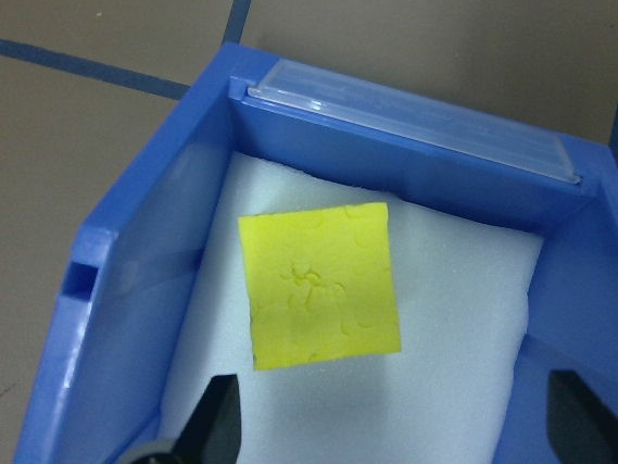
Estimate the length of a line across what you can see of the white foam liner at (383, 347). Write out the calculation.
True span ≈ 16.8 cm
Edge pixels: (194, 295), (512, 383)
Apparent span = √((512 - 194)² + (383 - 295)²) = 330 px
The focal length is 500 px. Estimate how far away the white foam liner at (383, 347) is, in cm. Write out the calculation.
Distance from the camera = focal length · true span / apparent span = 500 · 16.8 / 330 = 25.5 cm
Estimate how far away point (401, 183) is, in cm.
25.3
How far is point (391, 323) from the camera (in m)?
0.204
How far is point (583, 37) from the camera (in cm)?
30.3
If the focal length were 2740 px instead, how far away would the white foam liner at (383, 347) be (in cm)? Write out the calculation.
Distance from the camera = focal length · true span / apparent span = 2740 · 16.8 / 330 = 139.5 cm
